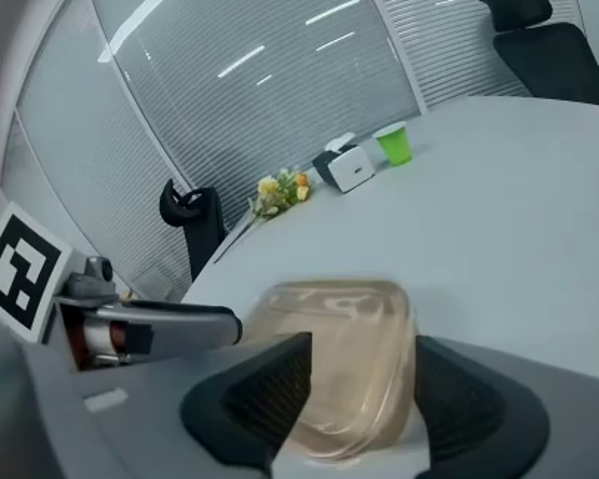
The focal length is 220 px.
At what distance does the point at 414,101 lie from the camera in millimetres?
693

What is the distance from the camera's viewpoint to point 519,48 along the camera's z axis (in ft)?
1.126

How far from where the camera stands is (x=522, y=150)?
0.203 metres

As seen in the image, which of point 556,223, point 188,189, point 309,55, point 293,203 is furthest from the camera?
point 188,189

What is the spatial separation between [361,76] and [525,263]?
2.808 feet

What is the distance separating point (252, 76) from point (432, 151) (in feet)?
2.473

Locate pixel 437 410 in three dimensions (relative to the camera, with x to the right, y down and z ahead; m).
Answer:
(0.049, 0.069, 0.064)

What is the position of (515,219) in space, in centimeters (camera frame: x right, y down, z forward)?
(20.0, -1.8, 14.6)

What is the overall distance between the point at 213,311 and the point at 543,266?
0.799 ft

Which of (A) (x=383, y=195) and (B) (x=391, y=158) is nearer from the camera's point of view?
(A) (x=383, y=195)

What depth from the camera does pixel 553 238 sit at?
106mm

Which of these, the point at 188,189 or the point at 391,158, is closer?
the point at 391,158

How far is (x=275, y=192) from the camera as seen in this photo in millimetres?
570

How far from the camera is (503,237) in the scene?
0.473ft

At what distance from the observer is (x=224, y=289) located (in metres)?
0.427

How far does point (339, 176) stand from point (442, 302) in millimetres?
340

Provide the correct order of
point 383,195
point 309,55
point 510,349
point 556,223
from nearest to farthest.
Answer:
1. point 510,349
2. point 556,223
3. point 383,195
4. point 309,55

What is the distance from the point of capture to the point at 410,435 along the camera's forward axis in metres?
0.096

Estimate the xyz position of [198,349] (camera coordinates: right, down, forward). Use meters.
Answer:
(-0.069, 0.071, 0.142)

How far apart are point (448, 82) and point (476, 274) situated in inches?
35.58

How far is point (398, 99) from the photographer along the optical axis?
0.705 meters

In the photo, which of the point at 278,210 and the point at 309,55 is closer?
the point at 278,210

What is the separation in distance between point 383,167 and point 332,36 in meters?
0.619
